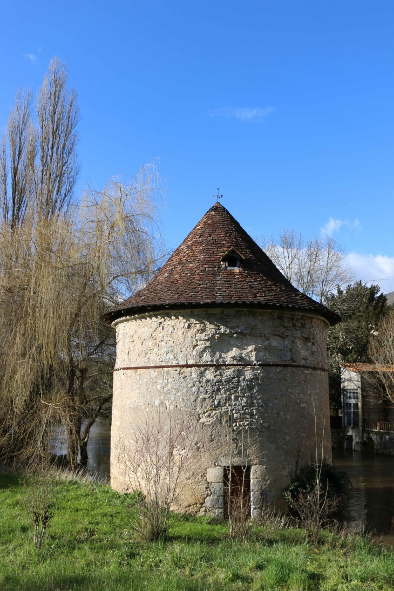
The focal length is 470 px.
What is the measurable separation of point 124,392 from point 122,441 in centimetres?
99

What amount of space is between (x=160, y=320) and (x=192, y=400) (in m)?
1.71

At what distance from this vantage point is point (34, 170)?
16953 mm

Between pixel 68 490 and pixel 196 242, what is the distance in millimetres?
6044

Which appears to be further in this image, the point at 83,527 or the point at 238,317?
the point at 238,317

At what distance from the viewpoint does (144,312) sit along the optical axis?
9.48 m

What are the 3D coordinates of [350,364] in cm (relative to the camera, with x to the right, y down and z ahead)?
(806, 363, 2444)

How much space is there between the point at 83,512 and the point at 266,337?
183 inches

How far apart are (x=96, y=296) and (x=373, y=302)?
1884cm

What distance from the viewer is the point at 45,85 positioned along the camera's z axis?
1816 cm

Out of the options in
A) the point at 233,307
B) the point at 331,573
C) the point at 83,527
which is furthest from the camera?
the point at 233,307

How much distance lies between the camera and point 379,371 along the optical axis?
70.7 ft

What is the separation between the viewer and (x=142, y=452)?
28.1 feet

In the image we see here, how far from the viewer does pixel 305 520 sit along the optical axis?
8.15m

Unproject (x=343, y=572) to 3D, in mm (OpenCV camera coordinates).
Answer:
(1813, 3425, 5758)

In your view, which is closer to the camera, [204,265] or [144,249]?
[204,265]

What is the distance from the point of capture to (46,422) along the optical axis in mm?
11617

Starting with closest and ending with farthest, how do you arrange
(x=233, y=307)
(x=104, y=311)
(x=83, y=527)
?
(x=83, y=527), (x=233, y=307), (x=104, y=311)

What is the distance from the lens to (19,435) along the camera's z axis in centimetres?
1193

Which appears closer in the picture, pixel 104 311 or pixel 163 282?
pixel 163 282

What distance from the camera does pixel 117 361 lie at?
410 inches

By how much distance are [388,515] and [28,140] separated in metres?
16.7

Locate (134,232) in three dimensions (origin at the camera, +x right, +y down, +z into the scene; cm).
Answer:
(-178, -179, 1332)
